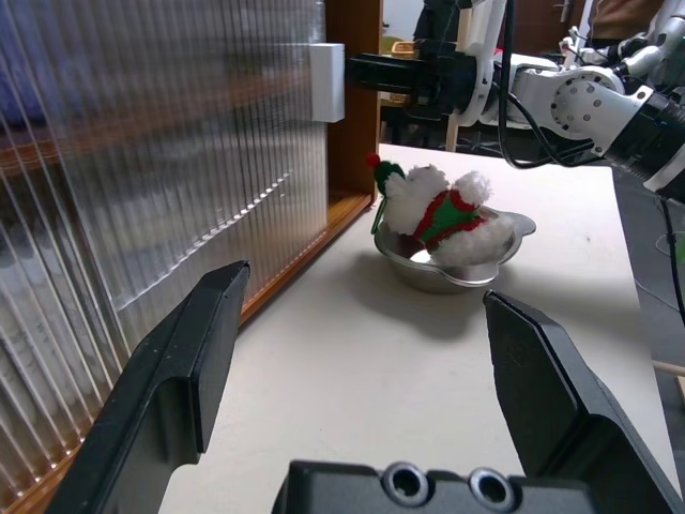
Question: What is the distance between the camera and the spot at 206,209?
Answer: 0.253 metres or so.

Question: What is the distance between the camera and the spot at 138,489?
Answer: 0.061 metres or so.

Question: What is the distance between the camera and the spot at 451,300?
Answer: 0.346 metres or so.

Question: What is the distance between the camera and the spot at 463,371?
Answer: 0.281 metres or so.

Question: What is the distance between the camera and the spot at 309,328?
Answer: 0.319 metres or so.

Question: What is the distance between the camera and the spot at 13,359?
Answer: 0.172 metres or so.

